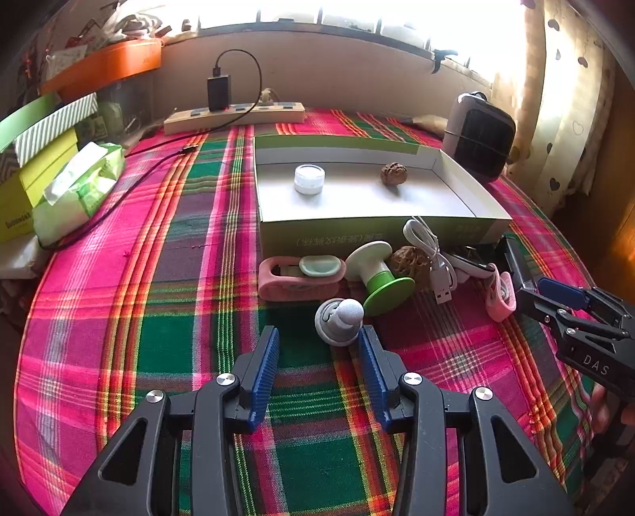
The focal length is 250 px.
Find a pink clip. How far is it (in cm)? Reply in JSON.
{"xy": [274, 287], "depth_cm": 13.1}
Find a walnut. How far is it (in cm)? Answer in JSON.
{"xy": [393, 172], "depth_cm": 22.5}
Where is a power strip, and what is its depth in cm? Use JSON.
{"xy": [283, 112], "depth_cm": 34.6}
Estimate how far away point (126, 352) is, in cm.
10.5
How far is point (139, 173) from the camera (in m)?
0.227
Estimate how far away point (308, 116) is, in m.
0.408
